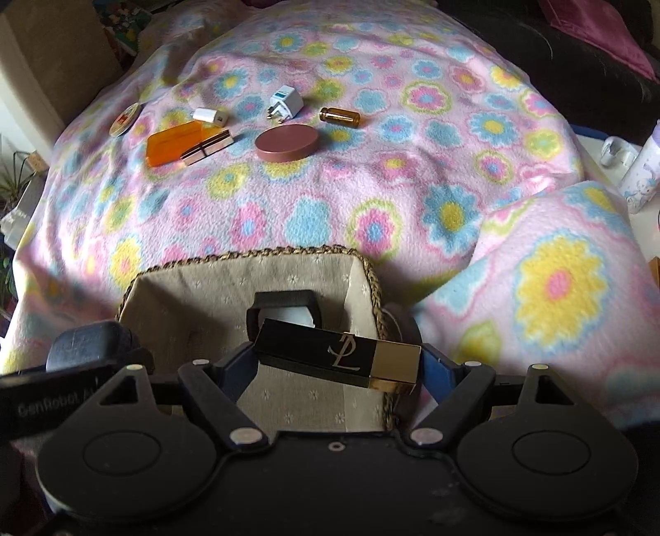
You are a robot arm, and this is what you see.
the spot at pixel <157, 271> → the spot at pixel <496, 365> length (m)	0.275
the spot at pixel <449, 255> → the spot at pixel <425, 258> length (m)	0.021
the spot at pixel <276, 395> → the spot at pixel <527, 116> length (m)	0.447
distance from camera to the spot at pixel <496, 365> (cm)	13.2
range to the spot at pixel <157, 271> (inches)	9.8
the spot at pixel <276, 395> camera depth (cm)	27.3
